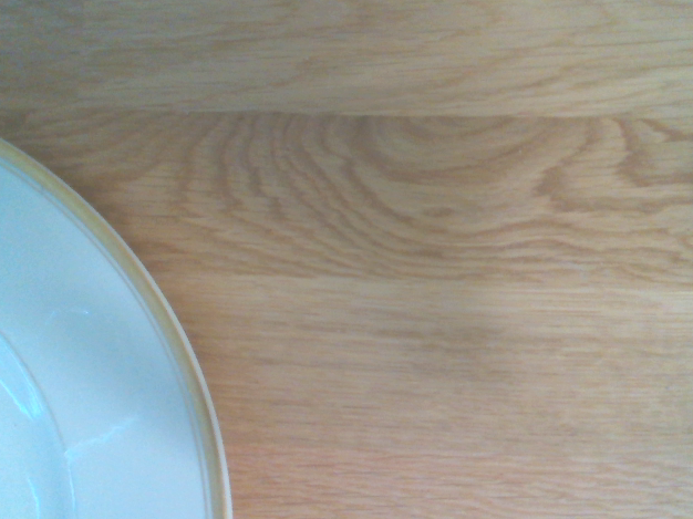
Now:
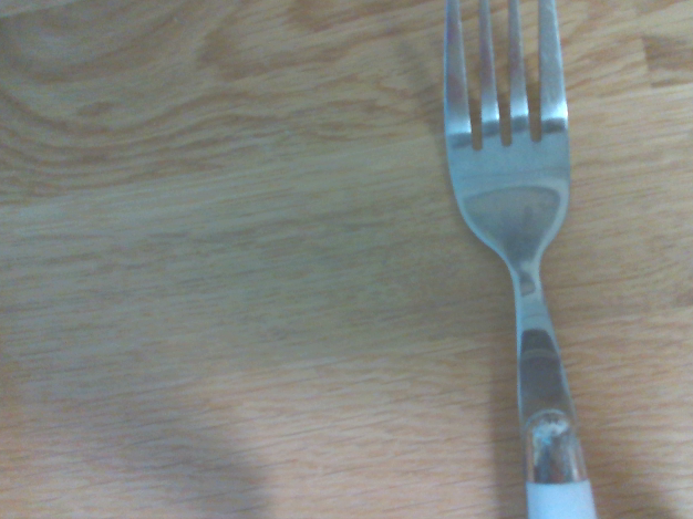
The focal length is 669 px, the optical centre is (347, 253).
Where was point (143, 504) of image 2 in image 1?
out of view
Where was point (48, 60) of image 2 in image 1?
[402, 161]
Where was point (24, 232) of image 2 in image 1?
[362, 303]
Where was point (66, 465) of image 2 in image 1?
[374, 506]
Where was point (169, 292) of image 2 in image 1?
[481, 378]
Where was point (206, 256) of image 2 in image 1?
[516, 353]
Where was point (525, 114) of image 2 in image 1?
out of view
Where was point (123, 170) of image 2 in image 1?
[455, 268]
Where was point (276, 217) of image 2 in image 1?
[581, 333]
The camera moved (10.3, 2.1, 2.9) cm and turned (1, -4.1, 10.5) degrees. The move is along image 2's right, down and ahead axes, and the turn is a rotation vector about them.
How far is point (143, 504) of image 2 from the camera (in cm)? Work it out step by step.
Same point in image 1: out of view, so can't triangulate
Depth by eye: about 16.0 cm
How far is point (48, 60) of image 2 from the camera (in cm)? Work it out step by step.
Same point in image 1: (402, 161)
Lens distortion: small
Corrected for the turn = (402, 161) rotated by (-1, 4.1, -10.5) degrees = (433, 159)
Parallax in x = 433 - 48 = 385 px
Pixels from centre = 433 - 347 = 86 px
Depth = (focal length * move right - pixels from centre * move ahead) / parallax = (669 * 10.3 - 86 * 2.9) / 385 = (6890.7 - 249.4) / 385 = 6641.3 / 385 = 17.3 cm
